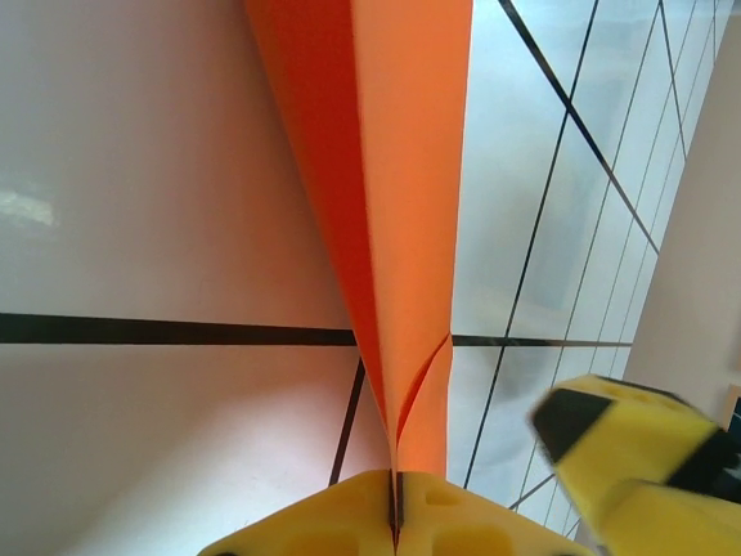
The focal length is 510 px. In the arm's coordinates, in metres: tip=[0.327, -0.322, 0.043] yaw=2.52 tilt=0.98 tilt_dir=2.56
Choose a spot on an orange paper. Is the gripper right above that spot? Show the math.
Orange paper: pixel (389, 193)
Going straight down, the gripper lands at: (272, 435)
Gap right in the picture ≈ 0.030 m
Gap up in the picture ≈ 0.049 m
Picture right, in the arm's axes = (cos(yaw), sin(yaw)) = (cos(2.52), sin(2.52)) = (-0.813, 0.582)
Picture up, in the arm's axes = (-sin(yaw), cos(yaw)) = (-0.582, -0.813)
Move = gap right × picture right + gap up × picture up = 0.030 × (-0.813, 0.582) + 0.049 × (-0.582, -0.813) = (-0.053, -0.022) m
Target = tip + move = (0.327, -0.322) + (-0.053, -0.022) = (0.274, -0.344) m
Length of the move = √((-0.053)² + (-0.022)²) = 0.057 m
Lined up (within 0.02 m)? 0.057 ≥ 0.02, so no
